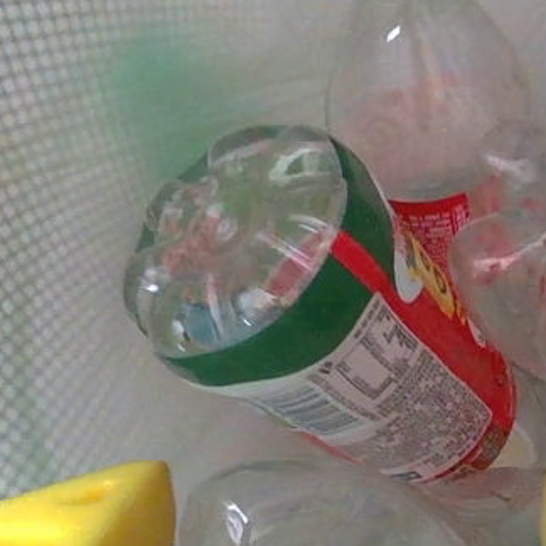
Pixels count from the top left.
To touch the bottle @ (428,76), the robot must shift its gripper two centimetres right, four centimetres up and eleven centimetres forward.
